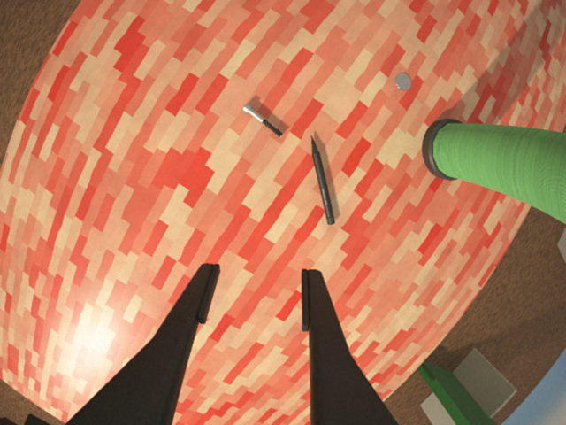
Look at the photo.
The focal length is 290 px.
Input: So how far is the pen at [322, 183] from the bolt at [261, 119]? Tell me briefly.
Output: Around 0.109 meters, point to point.
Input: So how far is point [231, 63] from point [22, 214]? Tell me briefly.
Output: About 0.386 meters.
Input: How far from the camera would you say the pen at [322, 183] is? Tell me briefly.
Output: I'd estimate 0.362 meters.
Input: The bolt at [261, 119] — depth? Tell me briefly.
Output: 0.334 meters, roughly.
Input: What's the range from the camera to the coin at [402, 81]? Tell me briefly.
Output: Around 0.350 meters.
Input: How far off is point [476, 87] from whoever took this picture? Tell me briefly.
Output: Point [476, 87] sits about 0.365 meters away.
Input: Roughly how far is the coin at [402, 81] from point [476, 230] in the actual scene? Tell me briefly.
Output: They're about 0.278 meters apart.
